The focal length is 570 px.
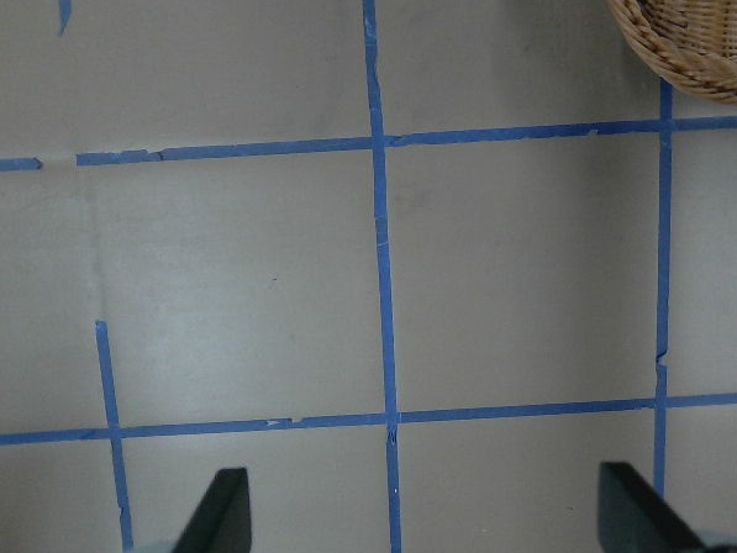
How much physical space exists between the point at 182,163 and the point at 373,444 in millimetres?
292

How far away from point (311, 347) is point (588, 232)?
254 millimetres

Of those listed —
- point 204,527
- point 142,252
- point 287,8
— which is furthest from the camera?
point 142,252

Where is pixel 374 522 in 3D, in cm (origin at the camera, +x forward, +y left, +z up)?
(52.3, -0.6, -22.3)

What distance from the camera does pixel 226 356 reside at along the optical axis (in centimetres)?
50.0

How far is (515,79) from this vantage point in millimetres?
460

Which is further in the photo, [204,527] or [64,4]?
[64,4]

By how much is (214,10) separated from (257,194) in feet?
0.49

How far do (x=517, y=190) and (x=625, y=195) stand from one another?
0.09 metres

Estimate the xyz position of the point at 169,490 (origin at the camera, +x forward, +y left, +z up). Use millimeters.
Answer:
(521, 179, -193)

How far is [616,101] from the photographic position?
46.1cm

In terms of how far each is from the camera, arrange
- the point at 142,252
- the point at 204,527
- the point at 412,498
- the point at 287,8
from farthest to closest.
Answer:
the point at 412,498
the point at 142,252
the point at 287,8
the point at 204,527

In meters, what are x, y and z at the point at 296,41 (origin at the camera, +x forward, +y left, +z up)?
(0.458, 0.057, 0.188)

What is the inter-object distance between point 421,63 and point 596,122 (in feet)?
0.49

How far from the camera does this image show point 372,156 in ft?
1.55

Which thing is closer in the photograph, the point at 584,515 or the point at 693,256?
the point at 693,256

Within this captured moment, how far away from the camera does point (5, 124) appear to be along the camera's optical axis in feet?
1.55

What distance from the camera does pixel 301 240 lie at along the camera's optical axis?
0.48m

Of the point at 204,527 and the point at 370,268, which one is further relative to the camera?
the point at 370,268

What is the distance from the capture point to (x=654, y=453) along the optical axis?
1.668 feet

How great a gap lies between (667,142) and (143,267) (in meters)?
0.45

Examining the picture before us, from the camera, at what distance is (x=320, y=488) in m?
0.52

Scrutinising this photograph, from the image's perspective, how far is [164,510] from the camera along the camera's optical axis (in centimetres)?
52.4
